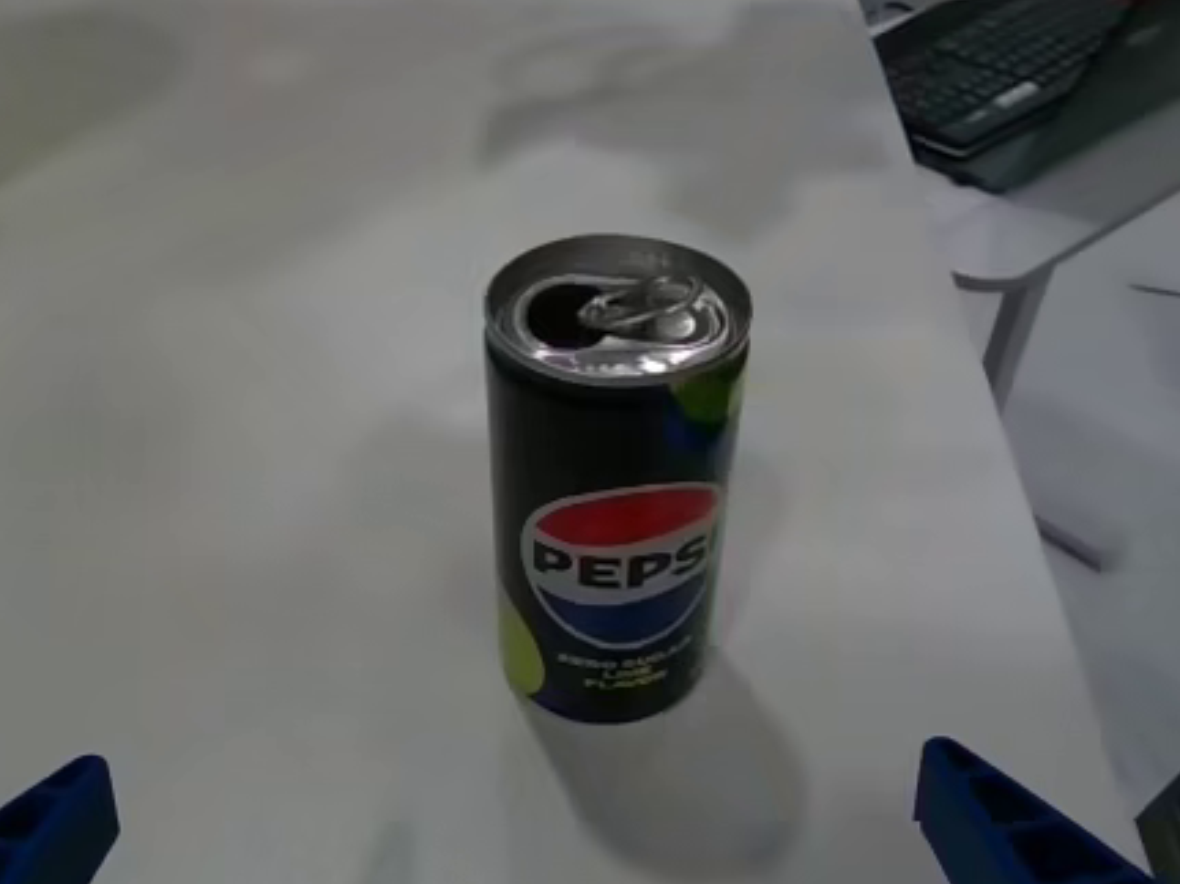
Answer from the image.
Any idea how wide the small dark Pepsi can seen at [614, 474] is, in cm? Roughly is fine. approx. 5 cm
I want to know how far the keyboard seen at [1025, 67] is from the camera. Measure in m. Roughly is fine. approx. 0.93 m
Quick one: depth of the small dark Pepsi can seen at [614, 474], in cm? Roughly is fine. approx. 20 cm
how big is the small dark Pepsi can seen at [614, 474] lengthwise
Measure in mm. approx. 112 mm
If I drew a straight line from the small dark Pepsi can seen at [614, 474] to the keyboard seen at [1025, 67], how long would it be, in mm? approx. 914 mm
